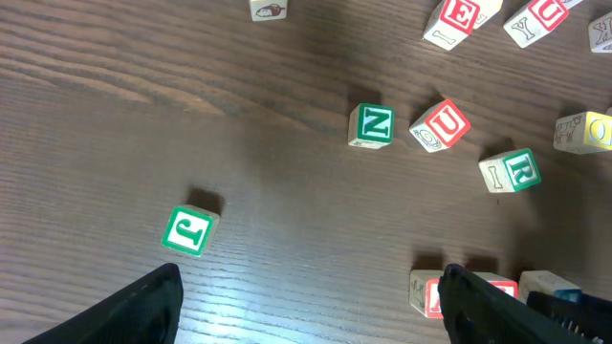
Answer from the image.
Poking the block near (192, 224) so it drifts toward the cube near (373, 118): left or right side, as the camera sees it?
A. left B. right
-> A
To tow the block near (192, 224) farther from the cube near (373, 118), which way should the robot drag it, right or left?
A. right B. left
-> B
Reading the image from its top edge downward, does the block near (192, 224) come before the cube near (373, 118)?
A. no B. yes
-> A
